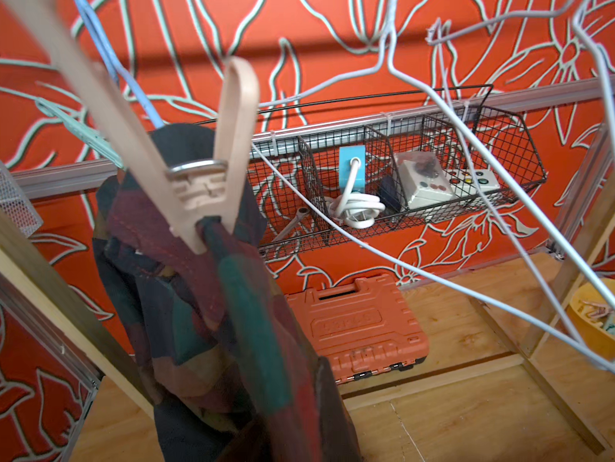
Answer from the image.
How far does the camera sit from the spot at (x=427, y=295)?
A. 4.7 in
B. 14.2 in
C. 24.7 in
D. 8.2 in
C
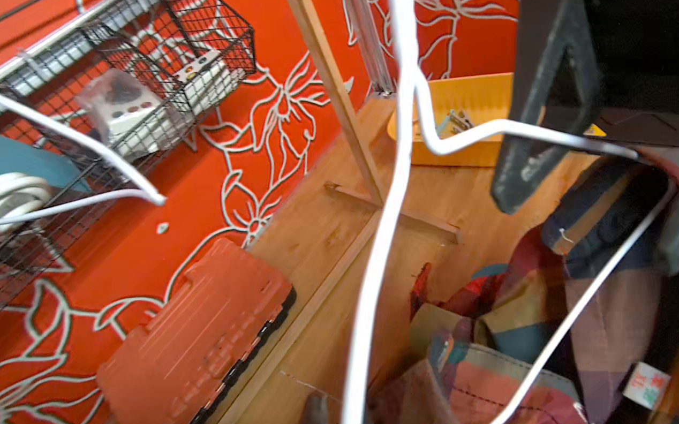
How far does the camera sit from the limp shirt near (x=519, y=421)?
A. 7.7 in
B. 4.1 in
A
